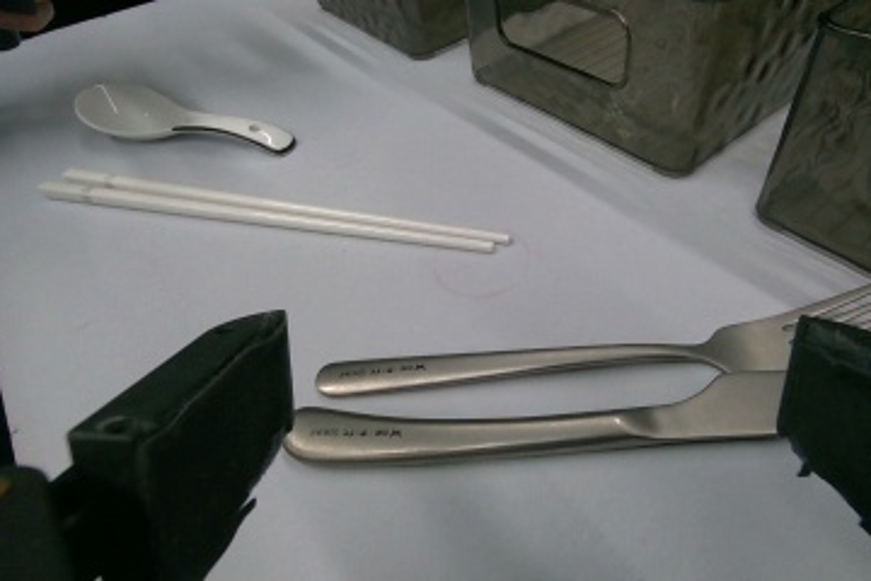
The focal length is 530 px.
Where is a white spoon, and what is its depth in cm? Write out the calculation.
Pixel: (124, 110)
Edge pixels: (75, 107), (270, 124)
Apparent span = √((270 - 75)² + (124 - 107)²) = 196 px
Physical span ≈ 11.3 cm
Depth = focal length × physical span / apparent span = 530 × 11.3 / 196 = 30.6 cm
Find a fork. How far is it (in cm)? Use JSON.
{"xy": [746, 344], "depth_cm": 17.2}
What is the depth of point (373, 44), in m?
0.356
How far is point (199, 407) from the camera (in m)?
0.064
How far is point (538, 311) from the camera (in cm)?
19.2
